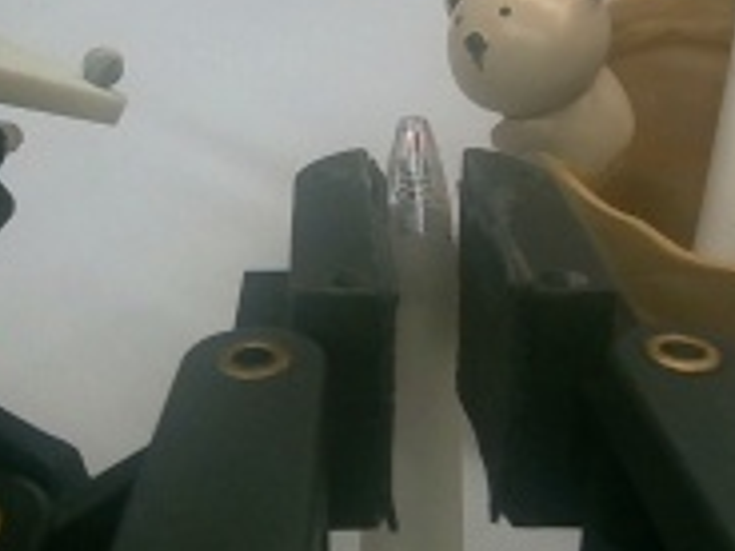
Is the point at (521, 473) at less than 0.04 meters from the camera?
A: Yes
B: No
B

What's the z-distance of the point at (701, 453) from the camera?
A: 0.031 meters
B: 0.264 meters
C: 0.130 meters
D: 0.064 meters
D

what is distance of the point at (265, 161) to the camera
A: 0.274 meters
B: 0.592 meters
A

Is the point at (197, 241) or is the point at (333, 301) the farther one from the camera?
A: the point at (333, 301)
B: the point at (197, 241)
B

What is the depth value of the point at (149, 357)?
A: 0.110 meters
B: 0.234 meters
B

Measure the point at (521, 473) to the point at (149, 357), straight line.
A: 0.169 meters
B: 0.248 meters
A

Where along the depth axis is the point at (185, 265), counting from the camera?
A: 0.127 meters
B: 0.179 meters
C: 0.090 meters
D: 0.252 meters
D

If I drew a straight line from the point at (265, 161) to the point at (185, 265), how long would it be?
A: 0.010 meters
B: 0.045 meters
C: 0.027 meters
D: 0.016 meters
B

